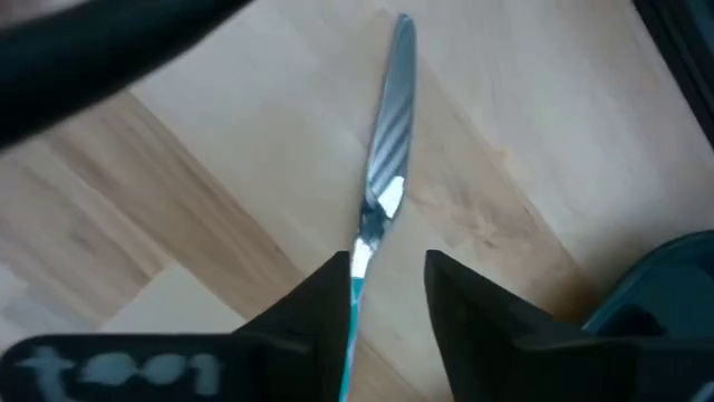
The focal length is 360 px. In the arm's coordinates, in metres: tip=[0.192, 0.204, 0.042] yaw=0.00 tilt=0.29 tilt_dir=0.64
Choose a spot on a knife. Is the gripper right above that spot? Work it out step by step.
Knife: pixel (382, 168)
Where the gripper would land: (356, 228)
Gap right in the picture ≈ 0.011 m
Gap up in the picture ≈ 0.026 m
Picture right, in the arm's axes = (cos(yaw), sin(yaw)) = (cos(0.00), sin(0.00)) = (1.000, 0.000)
Picture up, in the arm's axes = (-sin(yaw), cos(yaw)) = (0.000, 1.000)
Move = gap right × picture right + gap up × picture up = 0.011 × (1.000, 0.000) + 0.026 × (0.000, 1.000) = (0.011, 0.026) m
Target = tip + move = (0.192, 0.204) + (0.011, 0.026) = (0.203, 0.230) m
Distance to move = √(0.011² + 0.026²) = 0.028 m
Lined up (within 0.02 m)? 0.028 ≥ 0.02, so no
